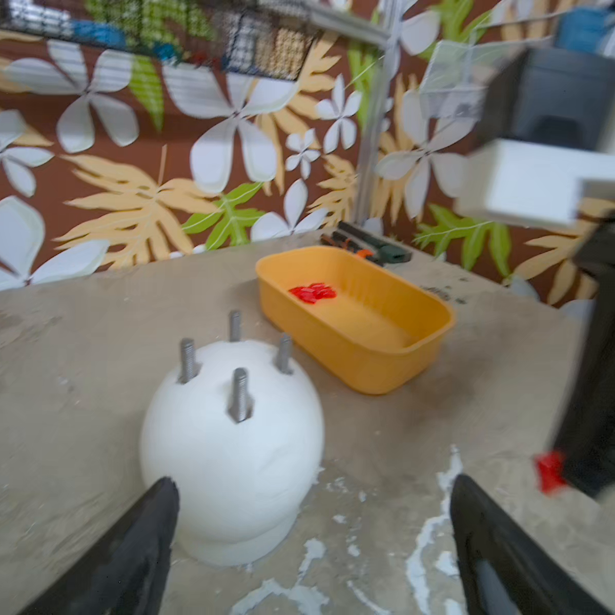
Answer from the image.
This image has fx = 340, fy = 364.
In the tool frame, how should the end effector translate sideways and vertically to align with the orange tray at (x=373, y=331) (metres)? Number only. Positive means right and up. (0.077, -0.157)
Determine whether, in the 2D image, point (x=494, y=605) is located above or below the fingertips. below
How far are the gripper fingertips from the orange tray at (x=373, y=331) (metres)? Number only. 0.382
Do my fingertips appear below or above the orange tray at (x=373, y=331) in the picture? below
